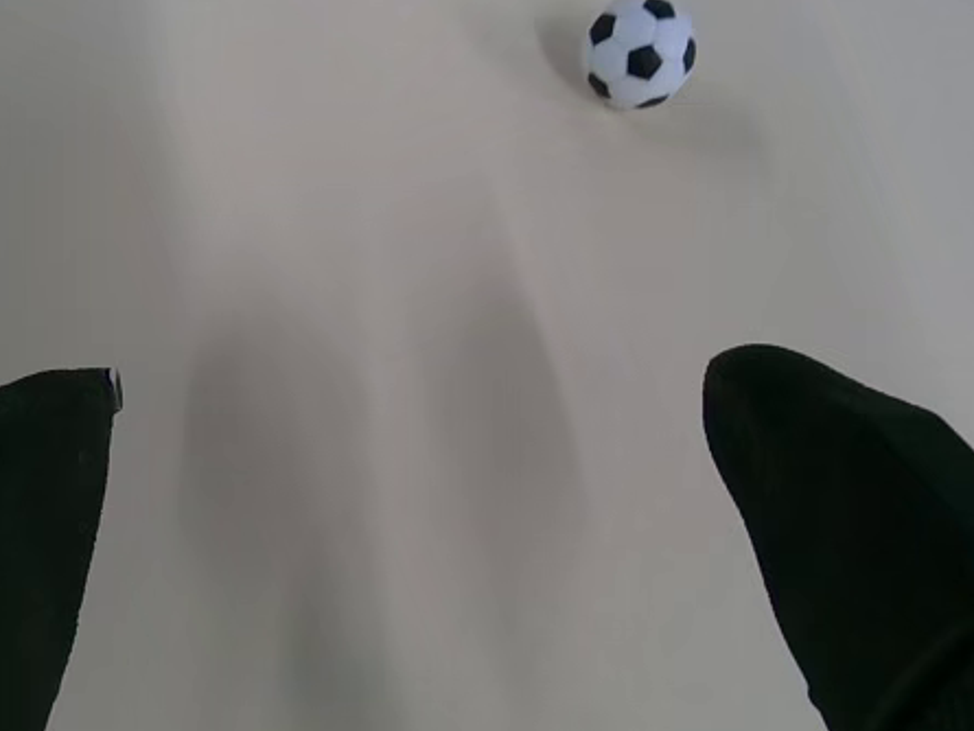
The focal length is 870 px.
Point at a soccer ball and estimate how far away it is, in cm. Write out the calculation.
Position in the image: (640, 49)
Edge pixels: (585, 52), (694, 52)
Span in the image = 694 - 585 = 109 px
Real span ≈ 2.2 cm
Depth = focal length · real span / span in the image = 870 · 2.2 / 109 = 17.6 cm
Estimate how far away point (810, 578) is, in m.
0.080
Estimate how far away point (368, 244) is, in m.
0.157
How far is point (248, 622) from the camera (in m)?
0.119
